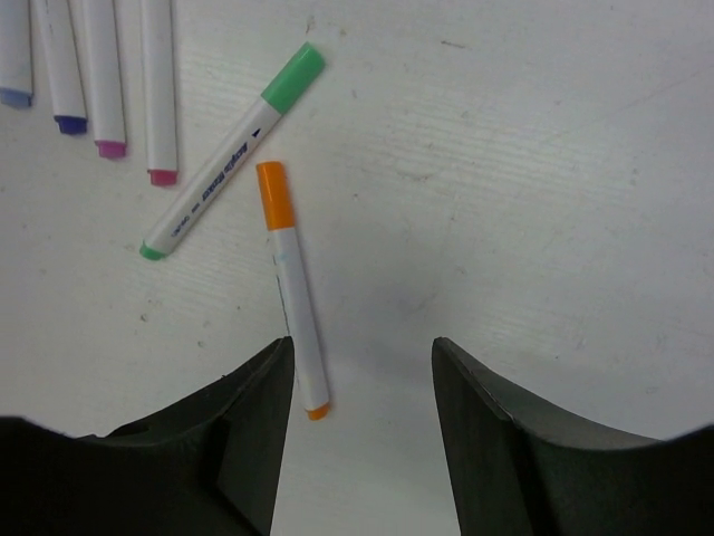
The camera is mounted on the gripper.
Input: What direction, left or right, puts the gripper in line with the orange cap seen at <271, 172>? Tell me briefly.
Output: Confirmed: left.
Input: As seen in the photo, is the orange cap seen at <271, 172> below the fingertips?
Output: Nope.
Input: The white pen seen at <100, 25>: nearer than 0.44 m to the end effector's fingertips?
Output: yep
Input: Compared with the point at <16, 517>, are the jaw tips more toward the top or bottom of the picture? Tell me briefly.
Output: The jaw tips are closer to the top edge than the point at <16, 517>.
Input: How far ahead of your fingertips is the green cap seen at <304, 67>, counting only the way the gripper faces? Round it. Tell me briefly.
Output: I'd say 0.11 m.
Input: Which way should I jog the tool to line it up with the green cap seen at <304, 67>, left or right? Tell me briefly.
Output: Left, judging by the image.
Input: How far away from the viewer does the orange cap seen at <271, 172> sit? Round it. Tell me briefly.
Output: 0.20 m, roughly.
